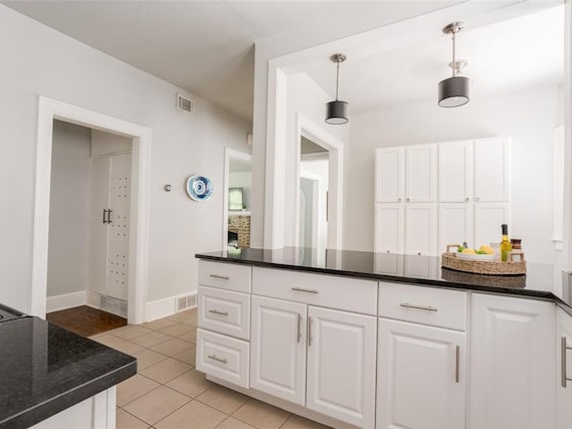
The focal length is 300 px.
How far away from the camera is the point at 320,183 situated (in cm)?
645

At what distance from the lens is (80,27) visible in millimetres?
2493

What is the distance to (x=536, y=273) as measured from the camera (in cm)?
155

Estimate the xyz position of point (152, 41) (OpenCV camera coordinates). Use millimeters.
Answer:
(-1193, -1543, 2693)

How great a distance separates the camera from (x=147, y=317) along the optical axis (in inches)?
129

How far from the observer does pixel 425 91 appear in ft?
11.8

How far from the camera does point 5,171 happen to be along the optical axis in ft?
7.29

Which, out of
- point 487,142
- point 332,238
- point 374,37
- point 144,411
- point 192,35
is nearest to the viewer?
point 144,411

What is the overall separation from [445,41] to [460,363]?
2550 mm

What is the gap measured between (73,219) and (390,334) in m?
4.02

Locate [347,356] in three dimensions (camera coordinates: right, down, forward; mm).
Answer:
(312, 721, 1538)

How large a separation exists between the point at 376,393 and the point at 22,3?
3466 millimetres

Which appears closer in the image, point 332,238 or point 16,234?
point 16,234

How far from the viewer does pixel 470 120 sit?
374 cm

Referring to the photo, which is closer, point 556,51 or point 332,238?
point 556,51

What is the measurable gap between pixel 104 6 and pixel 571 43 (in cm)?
301

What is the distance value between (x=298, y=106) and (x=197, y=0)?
1.29 m

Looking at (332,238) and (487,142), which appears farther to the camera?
(332,238)

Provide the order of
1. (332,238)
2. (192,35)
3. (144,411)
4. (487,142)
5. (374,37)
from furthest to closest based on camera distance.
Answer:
(332,238), (487,142), (192,35), (374,37), (144,411)

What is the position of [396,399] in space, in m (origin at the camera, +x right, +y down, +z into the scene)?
(0.52, 0.88, 1.43)

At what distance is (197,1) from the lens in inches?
86.2

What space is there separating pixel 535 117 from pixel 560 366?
336cm

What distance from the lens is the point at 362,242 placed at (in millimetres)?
4318
